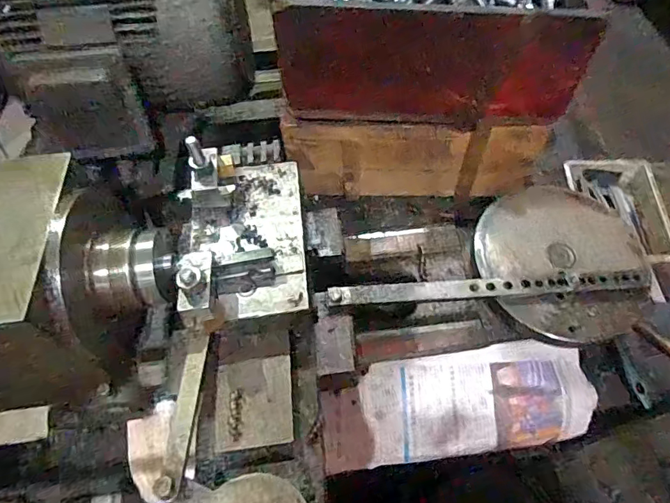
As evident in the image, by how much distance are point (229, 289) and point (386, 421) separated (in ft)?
0.82

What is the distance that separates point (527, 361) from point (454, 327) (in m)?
0.14

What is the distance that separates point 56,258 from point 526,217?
464 mm

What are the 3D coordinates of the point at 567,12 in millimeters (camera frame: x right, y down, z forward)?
(234, -240, 445)

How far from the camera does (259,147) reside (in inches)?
22.14

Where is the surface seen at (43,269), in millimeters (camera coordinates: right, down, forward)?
(-216, 12, 368)

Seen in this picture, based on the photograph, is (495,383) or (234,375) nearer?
(234,375)

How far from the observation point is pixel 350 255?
1.791 ft

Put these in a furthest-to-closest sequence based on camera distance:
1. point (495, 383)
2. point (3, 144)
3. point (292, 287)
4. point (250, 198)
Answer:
point (3, 144) → point (495, 383) → point (250, 198) → point (292, 287)

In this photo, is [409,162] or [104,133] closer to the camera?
[104,133]

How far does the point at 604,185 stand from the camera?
69.4 centimetres

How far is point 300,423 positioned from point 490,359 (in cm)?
25.0

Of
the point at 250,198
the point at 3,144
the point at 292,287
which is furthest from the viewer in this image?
the point at 3,144

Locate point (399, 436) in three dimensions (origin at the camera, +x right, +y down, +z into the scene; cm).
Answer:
(7.6, 21.1, 55.8)

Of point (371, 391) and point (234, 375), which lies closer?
point (234, 375)

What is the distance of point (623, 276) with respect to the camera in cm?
48.2

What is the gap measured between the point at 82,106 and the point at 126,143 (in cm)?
6.4

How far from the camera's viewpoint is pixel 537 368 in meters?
0.56

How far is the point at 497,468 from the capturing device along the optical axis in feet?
2.04

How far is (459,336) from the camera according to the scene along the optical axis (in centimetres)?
49.4

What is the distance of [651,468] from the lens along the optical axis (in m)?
0.56

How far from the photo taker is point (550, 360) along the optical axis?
1.852ft

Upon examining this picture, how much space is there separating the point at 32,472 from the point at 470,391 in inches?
20.56
